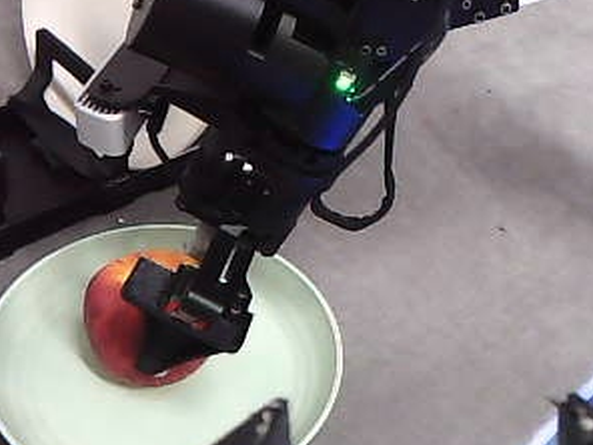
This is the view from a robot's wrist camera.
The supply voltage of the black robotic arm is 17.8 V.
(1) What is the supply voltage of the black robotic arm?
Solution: The supply voltage of the black robotic arm is 17.8 V.
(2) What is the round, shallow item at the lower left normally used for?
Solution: It is normally used for holding or serving food.
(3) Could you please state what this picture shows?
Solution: The picture shows a black robotic gripper positioned at a red and orange fruit on a pale green plate.
(4) Can you tell me which is farther away, the apple @ x=141, y=321 or the surface at x=61, y=63? Answer in a sentence.
Solution: My answer is the surface at x=61, y=63.
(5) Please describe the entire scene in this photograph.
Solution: A black robotic arm with a lit green indicator reaches down to a round red and orange fruit on a pale green plate. The plate rests on a grey surface, and a whitish rounded object is partly visible behind the arm. Dark gripper tips appear at the bottom and right edges of the view.
